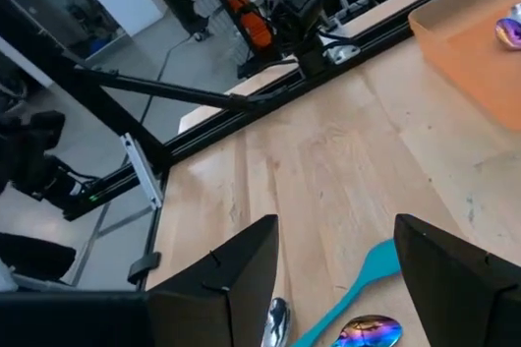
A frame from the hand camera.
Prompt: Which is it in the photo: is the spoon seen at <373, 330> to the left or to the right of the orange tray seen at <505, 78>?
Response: left

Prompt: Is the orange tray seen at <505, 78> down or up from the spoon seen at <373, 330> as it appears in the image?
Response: up

